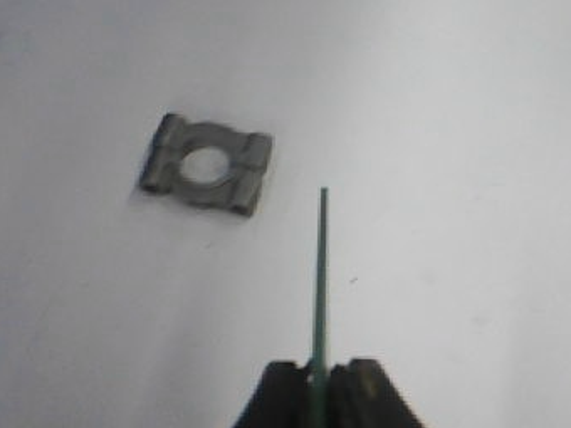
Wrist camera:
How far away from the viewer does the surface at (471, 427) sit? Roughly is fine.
Depth: 32 cm.

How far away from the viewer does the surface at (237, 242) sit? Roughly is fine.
Depth: 36 cm.

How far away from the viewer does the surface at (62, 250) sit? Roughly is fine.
Depth: 36 cm.

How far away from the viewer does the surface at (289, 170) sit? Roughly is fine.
Depth: 38 cm.

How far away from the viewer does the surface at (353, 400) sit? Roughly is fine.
Depth: 11 cm.

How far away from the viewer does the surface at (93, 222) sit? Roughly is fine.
Depth: 37 cm.

